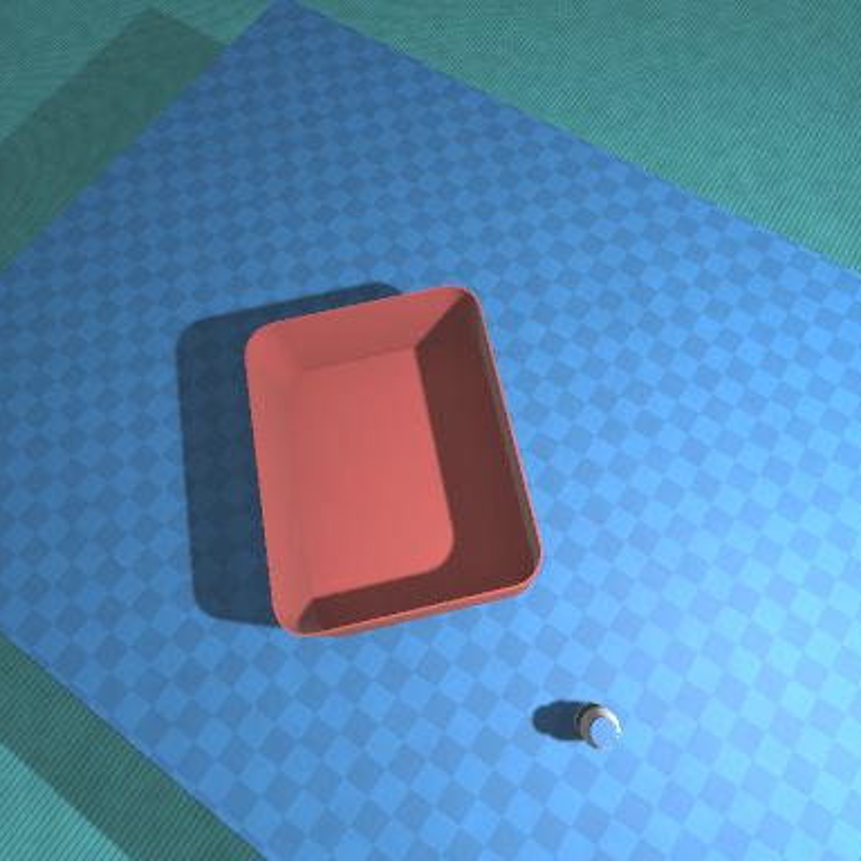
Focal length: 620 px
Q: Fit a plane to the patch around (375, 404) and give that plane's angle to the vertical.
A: 90 degrees
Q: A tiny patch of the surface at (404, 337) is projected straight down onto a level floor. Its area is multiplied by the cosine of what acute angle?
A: 89 degrees
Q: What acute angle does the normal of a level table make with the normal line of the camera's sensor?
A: 20 degrees
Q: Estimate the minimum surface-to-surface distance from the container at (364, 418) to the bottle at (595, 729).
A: 0.152 meters
